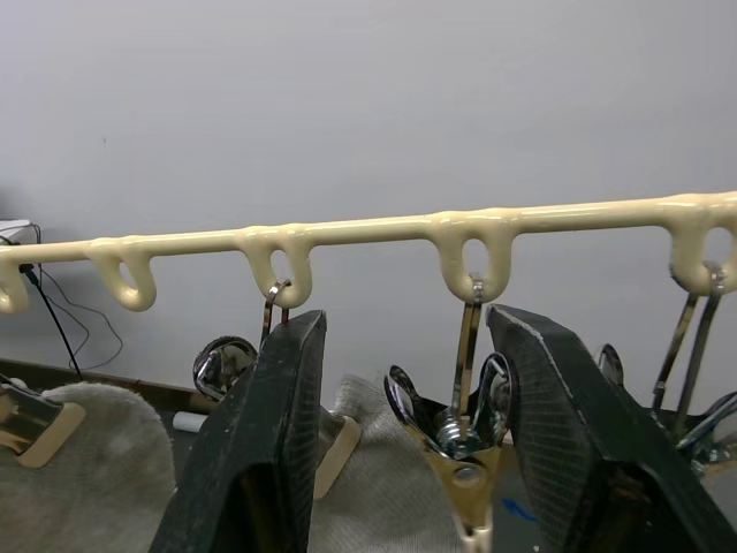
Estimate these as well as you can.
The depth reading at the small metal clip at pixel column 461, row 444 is 4 inches.
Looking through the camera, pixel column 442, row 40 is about 27 inches away.
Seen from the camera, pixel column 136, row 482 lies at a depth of 6 inches.
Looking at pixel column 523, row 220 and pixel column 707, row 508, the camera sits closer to pixel column 707, row 508.
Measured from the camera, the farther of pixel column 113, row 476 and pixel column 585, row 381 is pixel column 113, row 476.
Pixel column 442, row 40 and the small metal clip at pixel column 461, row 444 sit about 28 inches from each other.
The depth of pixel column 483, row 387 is 4 inches.
